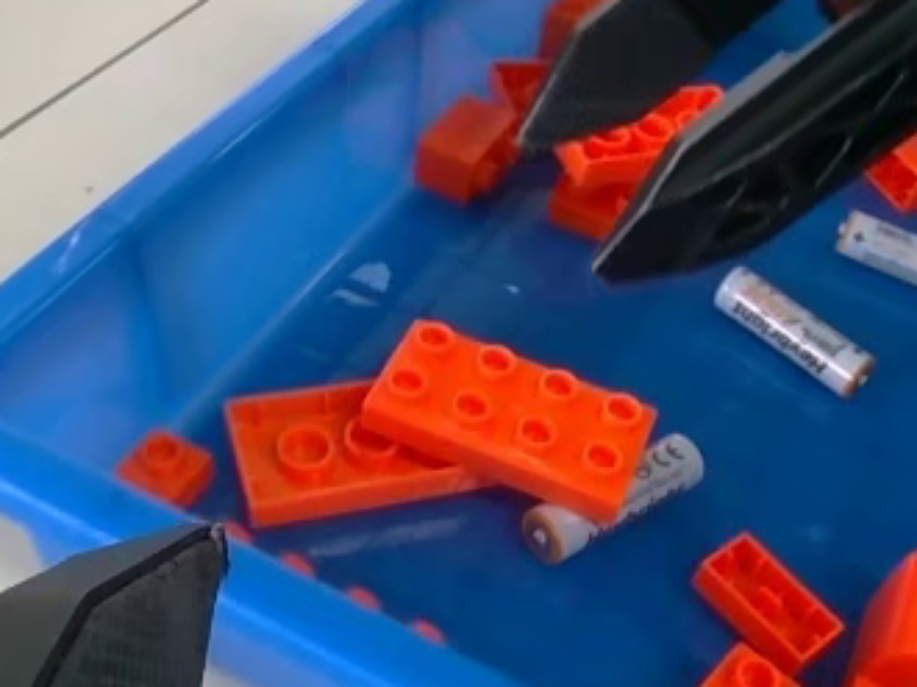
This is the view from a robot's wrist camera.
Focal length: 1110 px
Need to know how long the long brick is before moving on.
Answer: 5.6 centimeters
